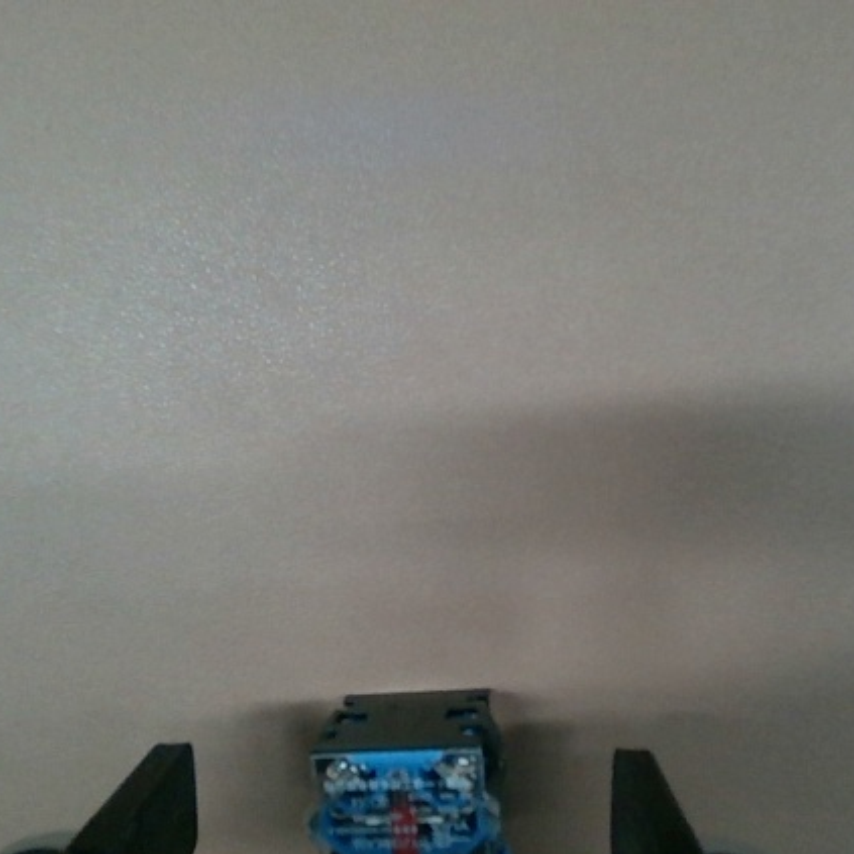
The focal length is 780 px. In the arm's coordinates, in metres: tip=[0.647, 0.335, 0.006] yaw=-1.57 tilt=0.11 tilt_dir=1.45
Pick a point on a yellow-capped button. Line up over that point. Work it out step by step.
Yellow-capped button: pixel (404, 820)
Going straight down, the gripper lands at: (409, 772)
Error right in the image: about 0.002 m
Error up in the image: about 0.000 m
Image right, in the arm's axes = (cos(yaw), sin(yaw)) = (cos(-1.57), sin(-1.57)) = (0.001, -1.000)
Image up, in the arm's axes = (-sin(yaw), cos(yaw)) = (1.000, 0.001)
Move = error right * image right + error up * image up = 0.002 * (0.001, -1.000) + 0.000 * (1.000, 0.001) = (0.000, -0.002) m
Goal = tip + move = (0.647, 0.335) + (0.000, -0.002) = (0.647, 0.333) m
Length of the move = sqrt(0.000^2 + (-0.002)^2) = 0.002 m
Lined up before the move (within 0.02 m)? 0.002 < 0.02, so yes
